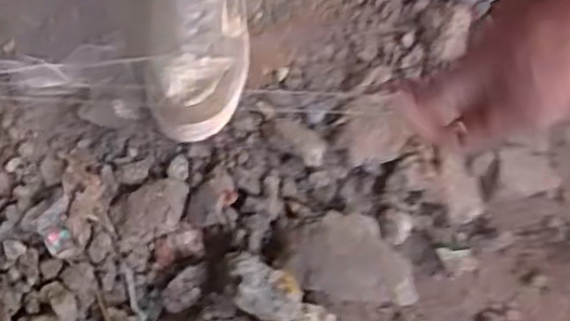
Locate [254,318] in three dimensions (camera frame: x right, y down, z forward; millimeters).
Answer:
(-30, 146, 644)

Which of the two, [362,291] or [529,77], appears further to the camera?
[362,291]

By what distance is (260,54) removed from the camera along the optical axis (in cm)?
73.4

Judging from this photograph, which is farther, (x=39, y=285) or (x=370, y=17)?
(x=370, y=17)

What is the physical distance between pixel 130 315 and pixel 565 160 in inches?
19.72

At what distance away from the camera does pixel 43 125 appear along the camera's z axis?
69.6 centimetres

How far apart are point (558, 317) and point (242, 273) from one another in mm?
339

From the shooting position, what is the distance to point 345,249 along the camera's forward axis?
68.7cm

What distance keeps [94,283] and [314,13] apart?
371 mm

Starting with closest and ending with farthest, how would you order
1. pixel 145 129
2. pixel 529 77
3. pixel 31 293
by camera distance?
pixel 529 77 < pixel 31 293 < pixel 145 129

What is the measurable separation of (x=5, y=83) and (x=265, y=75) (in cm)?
28.5

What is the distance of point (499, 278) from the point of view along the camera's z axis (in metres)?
0.744

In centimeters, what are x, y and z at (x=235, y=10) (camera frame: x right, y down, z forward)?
(-5.3, -15.9, 69.7)

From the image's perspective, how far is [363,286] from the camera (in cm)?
68.9

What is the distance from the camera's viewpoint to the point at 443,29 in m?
0.750

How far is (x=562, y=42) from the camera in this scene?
347 millimetres

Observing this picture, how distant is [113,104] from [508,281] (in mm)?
455

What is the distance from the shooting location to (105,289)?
0.657m

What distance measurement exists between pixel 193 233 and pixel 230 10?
23.4cm

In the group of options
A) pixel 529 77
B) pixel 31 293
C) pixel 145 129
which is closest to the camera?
pixel 529 77

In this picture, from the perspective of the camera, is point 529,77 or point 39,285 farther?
point 39,285

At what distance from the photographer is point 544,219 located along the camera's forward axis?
76.8cm

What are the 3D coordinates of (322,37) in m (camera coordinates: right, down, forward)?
(0.041, -0.140, 0.758)
